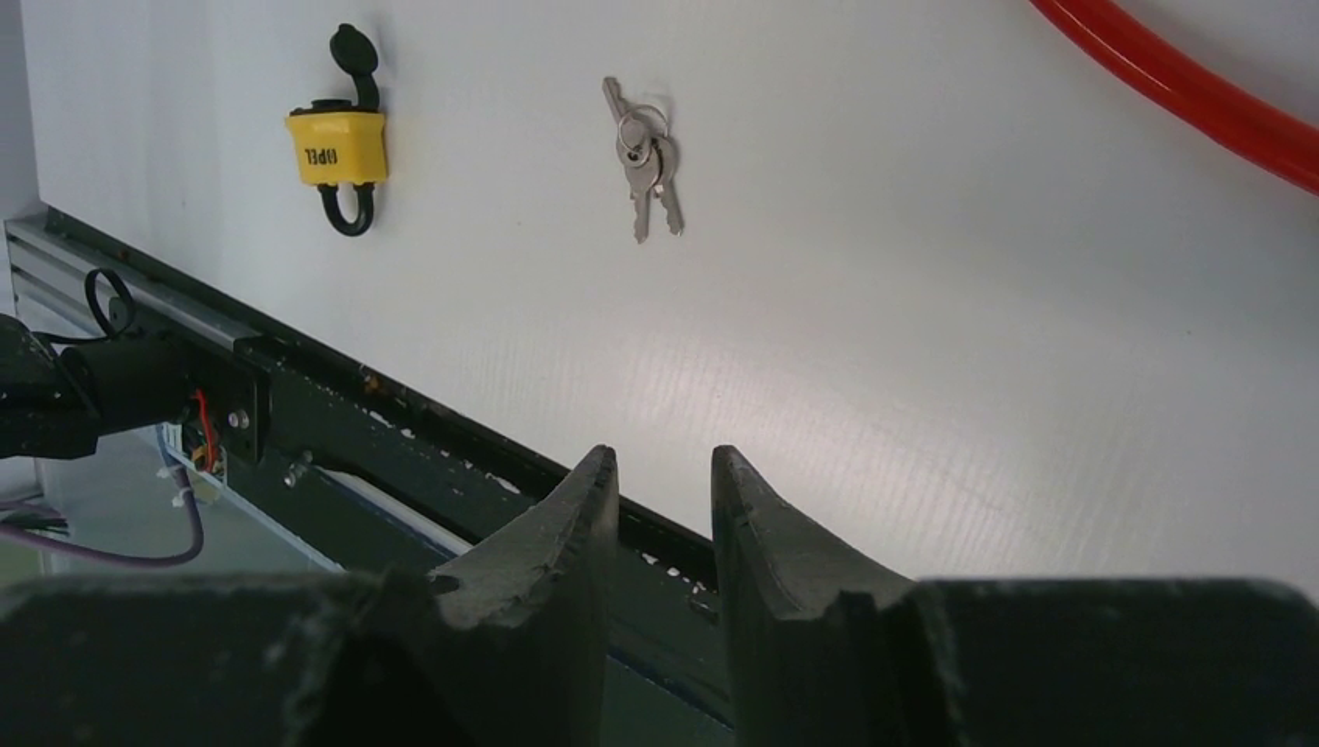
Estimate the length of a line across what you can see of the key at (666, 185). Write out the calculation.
True size ~ 3.9 cm
Endpoints: (662, 135), (671, 233)
Size in the image = sqrt((671 - 662)**2 + (233 - 135)**2) = 98 px
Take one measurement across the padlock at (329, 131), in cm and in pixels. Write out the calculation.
True size ~ 4.7 cm
Endpoints: (292, 136), (383, 125)
Size in the image = sqrt((383 - 292)**2 + (136 - 125)**2) = 92 px
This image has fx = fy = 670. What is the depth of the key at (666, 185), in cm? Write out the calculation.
Depth = focal length * true size / size in the image = 670 * 3.9 / 98 = 26.7 cm
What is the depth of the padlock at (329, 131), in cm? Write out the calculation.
Depth = focal length * true size / size in the image = 670 * 4.7 / 92 = 34.2 cm
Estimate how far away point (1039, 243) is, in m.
0.21
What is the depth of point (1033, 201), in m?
0.21
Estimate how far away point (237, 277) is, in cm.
44.4
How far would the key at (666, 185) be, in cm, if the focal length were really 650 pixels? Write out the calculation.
Depth = focal length * true size / size in the image = 650 * 3.9 / 98 = 25.9 cm
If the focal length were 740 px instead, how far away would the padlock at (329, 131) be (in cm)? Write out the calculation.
Depth = focal length * true size / size in the image = 740 * 4.7 / 92 = 37.8 cm
